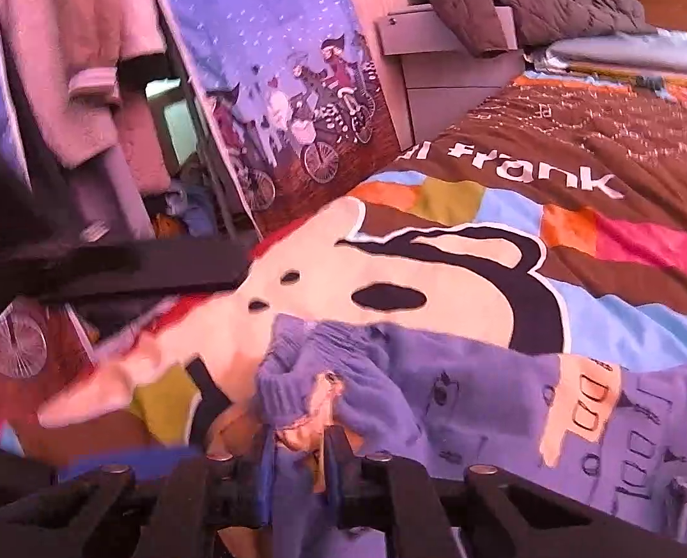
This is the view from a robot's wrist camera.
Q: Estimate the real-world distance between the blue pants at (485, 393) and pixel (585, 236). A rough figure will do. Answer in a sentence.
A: The Euclidean distance from the blue pants at (485, 393) to pixel (585, 236) measures 26 cm.
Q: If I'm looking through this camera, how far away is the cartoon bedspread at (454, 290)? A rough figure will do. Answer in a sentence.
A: The cartoon bedspread at (454, 290) has a depth from the camera of 31 cm.
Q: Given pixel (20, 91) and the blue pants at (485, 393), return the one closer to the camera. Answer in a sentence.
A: Of the blue pants at (485, 393) and pixel (20, 91), the one nearer the lens is the blue pants at (485, 393).
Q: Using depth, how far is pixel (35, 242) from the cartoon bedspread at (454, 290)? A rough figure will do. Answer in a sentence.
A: Going straight from pixel (35, 242) to the cartoon bedspread at (454, 290) covers 27 cm.
